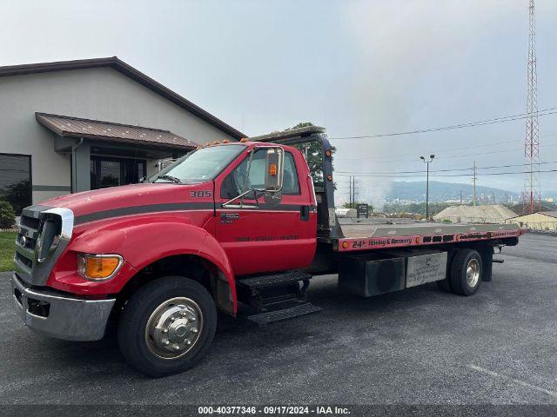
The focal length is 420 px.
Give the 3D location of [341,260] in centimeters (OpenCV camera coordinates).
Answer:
(91, 75, 602)

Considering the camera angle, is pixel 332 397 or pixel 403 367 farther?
pixel 403 367

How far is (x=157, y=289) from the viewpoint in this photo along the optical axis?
3.79 metres

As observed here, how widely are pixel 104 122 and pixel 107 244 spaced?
46.3ft

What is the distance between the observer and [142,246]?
369 centimetres

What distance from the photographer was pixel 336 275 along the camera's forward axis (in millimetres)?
8812

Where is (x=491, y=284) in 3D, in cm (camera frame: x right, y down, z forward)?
(442, 158, 866)

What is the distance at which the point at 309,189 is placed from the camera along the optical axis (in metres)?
5.34

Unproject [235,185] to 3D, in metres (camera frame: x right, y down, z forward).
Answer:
(-0.48, -0.26, 4.61)

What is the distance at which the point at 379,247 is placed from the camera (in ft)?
19.2

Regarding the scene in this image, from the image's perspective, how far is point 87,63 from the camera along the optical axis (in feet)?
51.0

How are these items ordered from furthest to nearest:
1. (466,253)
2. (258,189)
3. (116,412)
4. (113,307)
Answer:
(466,253)
(258,189)
(113,307)
(116,412)

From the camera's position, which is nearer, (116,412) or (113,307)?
(116,412)

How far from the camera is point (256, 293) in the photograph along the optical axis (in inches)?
181

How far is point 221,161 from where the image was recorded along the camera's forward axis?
4.73 metres

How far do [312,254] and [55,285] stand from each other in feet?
9.74

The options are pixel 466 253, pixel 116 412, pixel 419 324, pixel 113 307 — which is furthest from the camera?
pixel 466 253

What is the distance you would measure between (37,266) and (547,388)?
4.68m

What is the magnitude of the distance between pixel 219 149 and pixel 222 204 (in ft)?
2.92

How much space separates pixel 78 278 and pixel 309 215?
2.76 m

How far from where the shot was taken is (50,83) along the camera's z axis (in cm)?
1480

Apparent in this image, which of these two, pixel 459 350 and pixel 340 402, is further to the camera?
pixel 459 350

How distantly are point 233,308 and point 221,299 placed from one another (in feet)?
0.60
